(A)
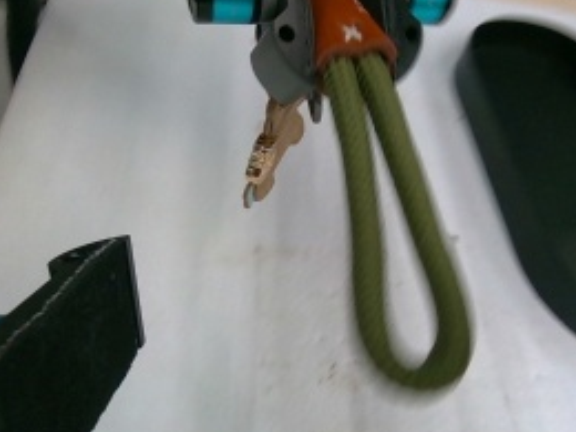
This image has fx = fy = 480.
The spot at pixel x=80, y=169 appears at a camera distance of 26.7cm.
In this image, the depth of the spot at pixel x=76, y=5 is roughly 35.1cm.
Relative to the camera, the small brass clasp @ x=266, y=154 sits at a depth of 17.0cm.
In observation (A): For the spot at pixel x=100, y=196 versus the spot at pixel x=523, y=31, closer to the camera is the spot at pixel x=100, y=196.
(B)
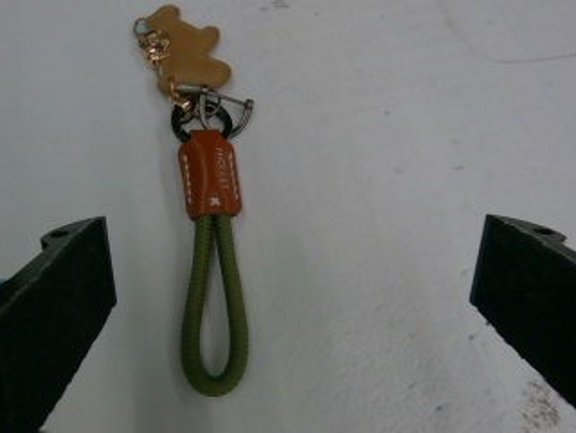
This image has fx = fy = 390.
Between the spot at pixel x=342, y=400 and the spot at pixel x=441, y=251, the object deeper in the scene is the spot at pixel x=441, y=251.
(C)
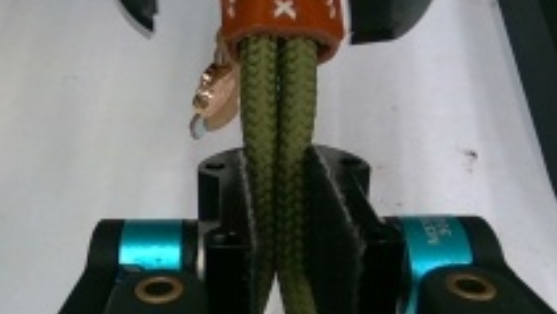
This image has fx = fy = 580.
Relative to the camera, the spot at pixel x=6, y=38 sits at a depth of 26.9cm.
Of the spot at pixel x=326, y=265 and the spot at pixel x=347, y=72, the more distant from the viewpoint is the spot at pixel x=347, y=72.
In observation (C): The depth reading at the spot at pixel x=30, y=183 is 23.3cm.
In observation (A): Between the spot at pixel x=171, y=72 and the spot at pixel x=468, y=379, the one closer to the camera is the spot at pixel x=468, y=379.
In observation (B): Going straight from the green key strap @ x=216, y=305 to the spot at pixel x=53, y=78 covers 12.7cm.
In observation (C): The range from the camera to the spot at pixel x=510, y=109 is 31.7cm.
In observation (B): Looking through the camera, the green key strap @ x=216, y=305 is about 15.3cm away.
